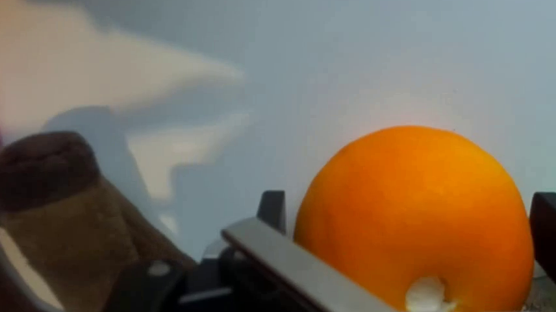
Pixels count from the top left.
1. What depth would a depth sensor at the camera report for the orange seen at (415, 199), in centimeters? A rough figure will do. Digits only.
13
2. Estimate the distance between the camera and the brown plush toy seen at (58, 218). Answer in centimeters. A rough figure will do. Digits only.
14
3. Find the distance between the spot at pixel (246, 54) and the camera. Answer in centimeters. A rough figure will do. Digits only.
17
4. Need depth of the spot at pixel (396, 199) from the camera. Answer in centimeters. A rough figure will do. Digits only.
13
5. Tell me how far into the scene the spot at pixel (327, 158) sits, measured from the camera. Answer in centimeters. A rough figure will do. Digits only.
18
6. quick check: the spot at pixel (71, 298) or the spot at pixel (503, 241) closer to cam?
spot at pixel (503, 241)
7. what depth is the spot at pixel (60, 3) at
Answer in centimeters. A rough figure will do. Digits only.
17
